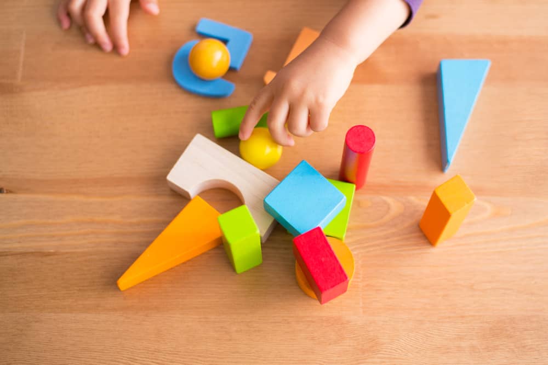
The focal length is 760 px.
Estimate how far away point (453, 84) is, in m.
0.662
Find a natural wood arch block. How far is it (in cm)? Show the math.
Position in the image: (223, 175)
Edges: (181, 155), (274, 221)
Size in the image = sqrt((274 - 181)^2 + (221 - 155)^2) = 114 px
Real size ≈ 9.3 cm
Distance = focal length * real size / size in the image = 760 * 9.3 / 114 = 62.0 cm
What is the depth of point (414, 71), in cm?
68.4
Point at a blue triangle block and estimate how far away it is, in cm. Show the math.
Position in the image: (457, 100)
Edges: (443, 171), (466, 60)
Size in the image = sqrt((466 - 443)^2 + (171 - 60)^2) = 113 px
Real size ≈ 9.9 cm
Distance = focal length * real size / size in the image = 760 * 9.9 / 113 = 66.6 cm
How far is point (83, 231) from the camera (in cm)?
62.2
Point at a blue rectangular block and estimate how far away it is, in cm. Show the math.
Position in the image: (304, 200)
Edges: (265, 206), (343, 195)
Size in the image = sqrt((343 - 265)^2 + (206 - 195)^2) = 79 px
Real size ≈ 6.1 cm
Distance = focal length * real size / size in the image = 760 * 6.1 / 79 = 58.7 cm
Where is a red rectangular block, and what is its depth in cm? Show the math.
Position in the image: (320, 265)
Edges: (304, 233), (336, 297)
Size in the image = sqrt((336 - 304)^2 + (297 - 233)^2) = 72 px
Real size ≈ 5.2 cm
Distance = focal length * real size / size in the image = 760 * 5.2 / 72 = 54.9 cm
